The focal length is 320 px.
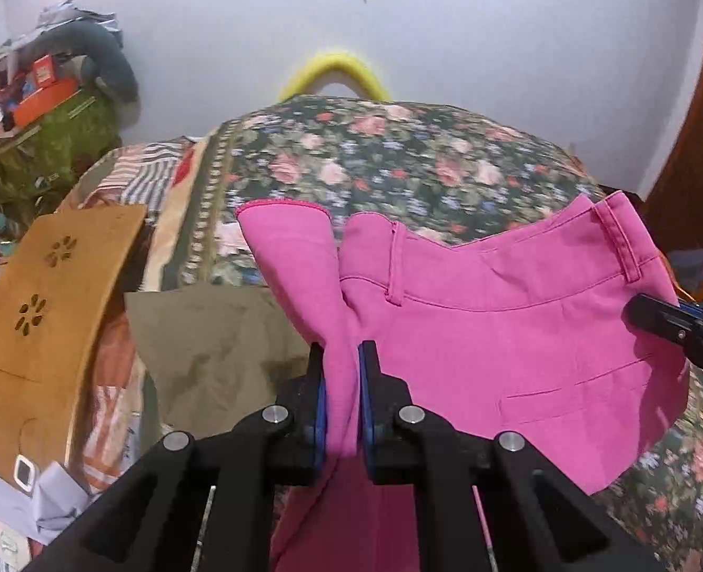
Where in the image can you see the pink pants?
(501, 332)

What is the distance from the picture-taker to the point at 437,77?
3.564 ft

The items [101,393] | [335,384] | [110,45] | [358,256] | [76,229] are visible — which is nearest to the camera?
[335,384]

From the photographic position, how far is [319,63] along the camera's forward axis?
3.308ft

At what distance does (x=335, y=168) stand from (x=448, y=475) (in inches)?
18.33

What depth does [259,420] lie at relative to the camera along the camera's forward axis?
74 mm

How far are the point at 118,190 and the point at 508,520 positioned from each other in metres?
0.756

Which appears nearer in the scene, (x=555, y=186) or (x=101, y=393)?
(x=101, y=393)

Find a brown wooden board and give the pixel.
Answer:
(43, 332)

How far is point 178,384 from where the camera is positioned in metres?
0.258

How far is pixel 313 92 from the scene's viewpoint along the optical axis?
3.628 feet

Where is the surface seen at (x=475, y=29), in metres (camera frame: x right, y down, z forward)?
(0.499, -0.997, 0.905)

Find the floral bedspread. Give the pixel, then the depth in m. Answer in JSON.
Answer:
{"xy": [395, 158], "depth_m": 0.485}

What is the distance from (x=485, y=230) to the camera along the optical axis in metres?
0.430

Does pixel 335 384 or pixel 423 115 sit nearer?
pixel 335 384

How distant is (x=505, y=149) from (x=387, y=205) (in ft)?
0.835

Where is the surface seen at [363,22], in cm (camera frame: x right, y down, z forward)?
(5.1, -96.1, 89.9)

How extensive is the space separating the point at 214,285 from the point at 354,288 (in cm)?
25.1

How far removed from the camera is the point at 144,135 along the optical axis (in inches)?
44.90

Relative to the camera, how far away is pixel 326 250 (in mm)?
130
